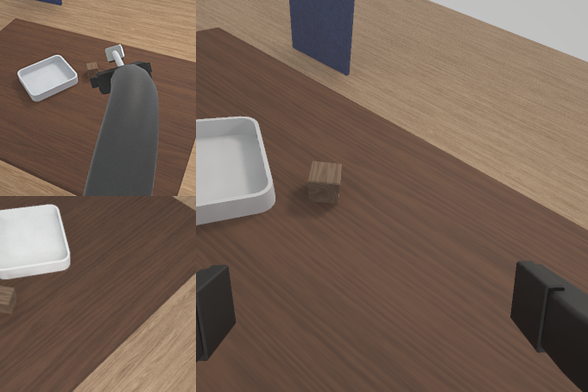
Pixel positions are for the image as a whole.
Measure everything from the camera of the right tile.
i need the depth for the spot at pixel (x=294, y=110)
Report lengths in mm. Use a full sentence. From where the picture was taken, the spot at pixel (x=294, y=110) is about 521 mm away.
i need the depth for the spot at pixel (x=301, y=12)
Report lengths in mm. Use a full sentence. From where the picture was taken, the spot at pixel (x=301, y=12) is about 2290 mm away.
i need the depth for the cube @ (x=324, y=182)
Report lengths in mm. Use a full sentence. From where the picture was taken, the cube @ (x=324, y=182) is about 360 mm away.
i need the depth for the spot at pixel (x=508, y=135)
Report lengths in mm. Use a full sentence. From where the picture was taken, the spot at pixel (x=508, y=135) is about 2209 mm away.
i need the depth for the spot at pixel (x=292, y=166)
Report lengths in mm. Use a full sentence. From where the picture was taken, the spot at pixel (x=292, y=166) is about 425 mm away.
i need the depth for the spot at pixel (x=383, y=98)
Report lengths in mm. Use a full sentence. From where the picture was taken, the spot at pixel (x=383, y=98) is about 2245 mm away.
